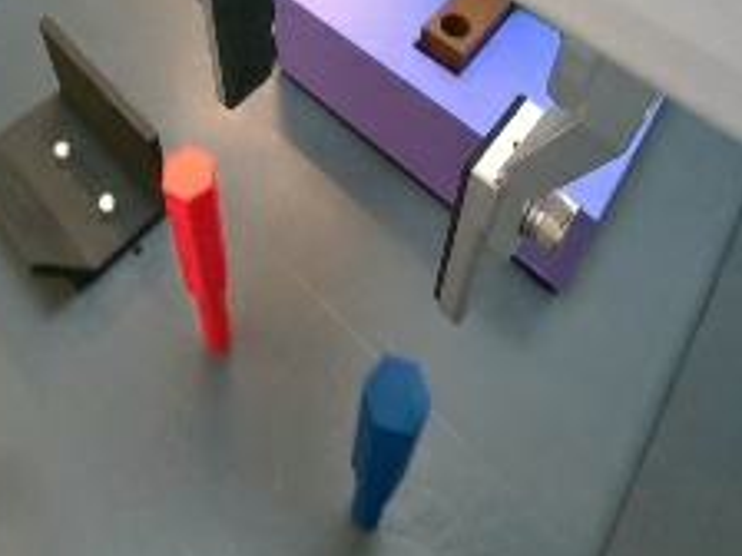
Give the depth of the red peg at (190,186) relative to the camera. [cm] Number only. 20.5
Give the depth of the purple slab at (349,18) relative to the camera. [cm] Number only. 33.1
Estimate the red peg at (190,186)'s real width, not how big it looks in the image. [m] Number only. 0.019
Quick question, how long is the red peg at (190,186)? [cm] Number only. 9.4
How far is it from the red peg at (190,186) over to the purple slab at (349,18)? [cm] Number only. 17.6
